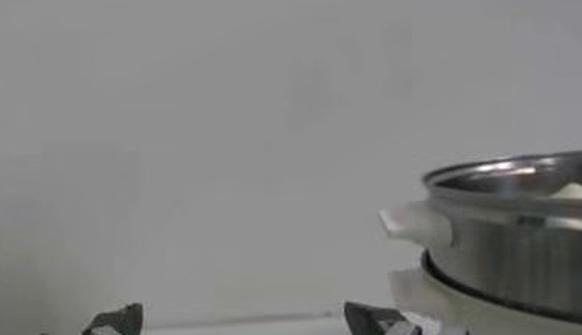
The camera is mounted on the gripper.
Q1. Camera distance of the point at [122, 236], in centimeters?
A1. 69.0 cm

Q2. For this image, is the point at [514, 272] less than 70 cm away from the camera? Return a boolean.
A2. true

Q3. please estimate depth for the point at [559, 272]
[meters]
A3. 0.308 m

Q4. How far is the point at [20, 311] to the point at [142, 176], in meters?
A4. 0.274 m

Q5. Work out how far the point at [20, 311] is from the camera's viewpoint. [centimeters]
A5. 68.7 cm

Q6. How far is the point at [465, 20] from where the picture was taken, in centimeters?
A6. 70.0 cm

